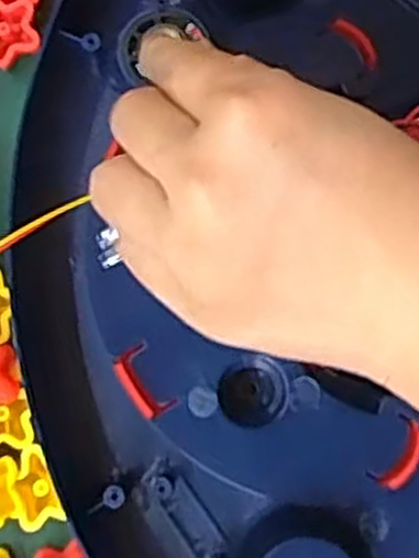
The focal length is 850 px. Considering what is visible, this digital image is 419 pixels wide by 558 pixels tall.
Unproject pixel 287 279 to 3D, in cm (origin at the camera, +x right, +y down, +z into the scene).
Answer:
(1.9, 0.0, 20.9)

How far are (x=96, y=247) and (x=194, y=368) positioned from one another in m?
0.050

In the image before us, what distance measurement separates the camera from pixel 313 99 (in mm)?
203

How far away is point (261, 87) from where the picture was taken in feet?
0.655

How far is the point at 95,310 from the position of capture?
0.282 metres

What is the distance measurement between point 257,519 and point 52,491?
0.231 feet

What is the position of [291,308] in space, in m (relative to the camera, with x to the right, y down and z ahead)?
(0.021, 0.007, 0.214)

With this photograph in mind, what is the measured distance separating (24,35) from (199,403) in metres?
0.150

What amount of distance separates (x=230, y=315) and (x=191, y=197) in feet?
0.112

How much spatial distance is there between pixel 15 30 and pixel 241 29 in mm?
87

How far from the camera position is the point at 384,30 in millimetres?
293

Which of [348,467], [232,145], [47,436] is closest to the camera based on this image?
[232,145]

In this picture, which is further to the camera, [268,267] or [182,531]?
[182,531]

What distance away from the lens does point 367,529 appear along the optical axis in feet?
0.919

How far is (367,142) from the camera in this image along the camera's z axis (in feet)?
0.673

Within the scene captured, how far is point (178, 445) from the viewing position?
11.03 inches

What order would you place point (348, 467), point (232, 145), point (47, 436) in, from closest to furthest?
point (232, 145), point (348, 467), point (47, 436)

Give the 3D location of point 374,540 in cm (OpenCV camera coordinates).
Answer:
(5.2, 8.1, 28.0)

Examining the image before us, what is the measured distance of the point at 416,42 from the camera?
11.52 inches

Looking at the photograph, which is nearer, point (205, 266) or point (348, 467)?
point (205, 266)

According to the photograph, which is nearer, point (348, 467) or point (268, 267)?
point (268, 267)

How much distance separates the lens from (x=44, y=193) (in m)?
0.317

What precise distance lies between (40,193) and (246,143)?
5.50 inches
